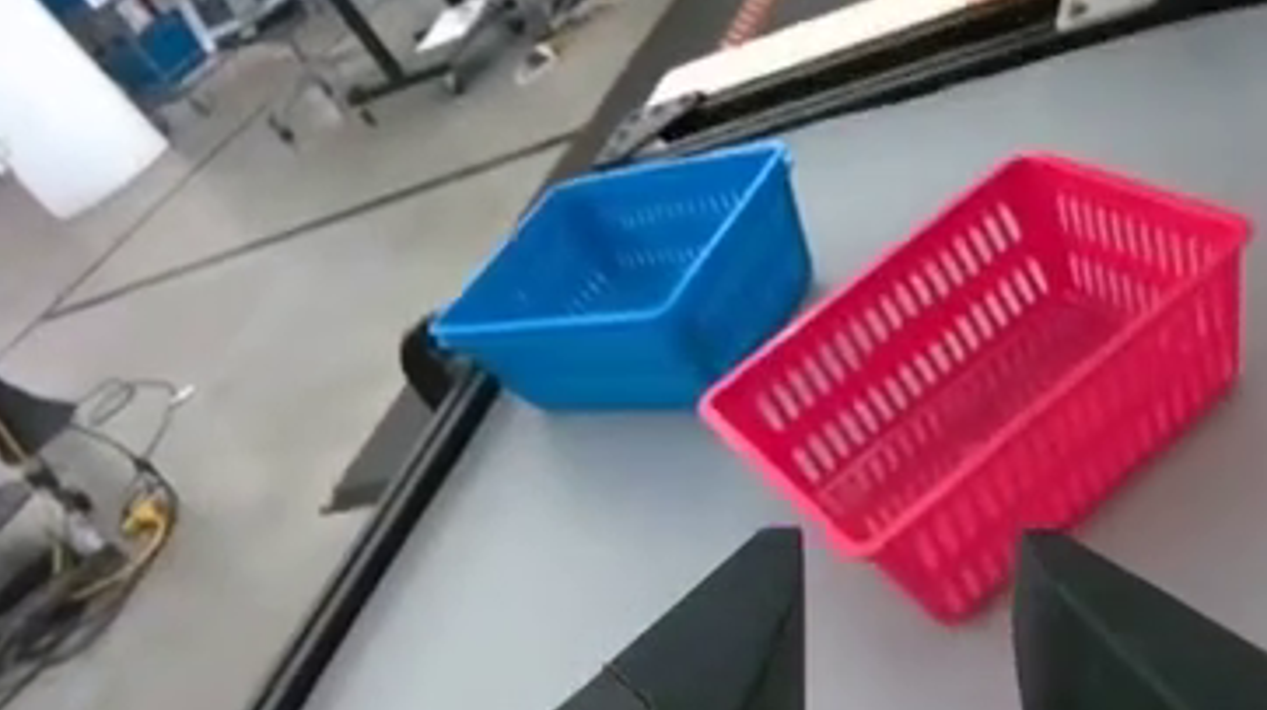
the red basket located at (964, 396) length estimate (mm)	160
